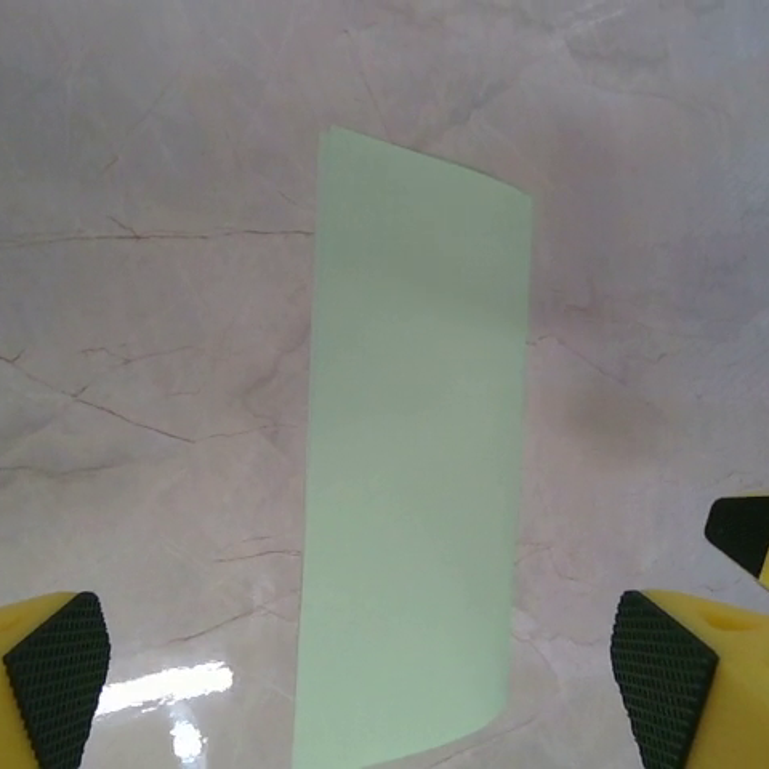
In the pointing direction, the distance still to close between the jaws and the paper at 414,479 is 10.4 centimeters.
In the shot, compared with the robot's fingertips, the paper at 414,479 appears higher.
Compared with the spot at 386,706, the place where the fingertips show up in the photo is higher.
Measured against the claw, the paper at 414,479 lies right.
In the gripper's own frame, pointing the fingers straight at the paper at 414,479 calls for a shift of 1.9 centimeters to the right and 4.5 centimeters down.
